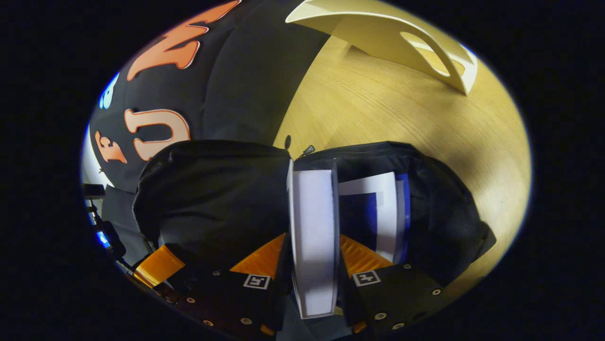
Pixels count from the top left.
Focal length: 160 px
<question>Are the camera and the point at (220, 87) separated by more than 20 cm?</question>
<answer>Yes.</answer>
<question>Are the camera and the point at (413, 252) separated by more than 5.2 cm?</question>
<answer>Yes.</answer>
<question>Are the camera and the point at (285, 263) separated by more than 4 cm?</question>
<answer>Yes.</answer>
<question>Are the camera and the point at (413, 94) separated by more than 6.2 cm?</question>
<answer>Yes.</answer>
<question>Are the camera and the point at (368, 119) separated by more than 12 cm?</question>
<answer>Yes.</answer>
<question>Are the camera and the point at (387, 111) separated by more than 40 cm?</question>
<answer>No.</answer>
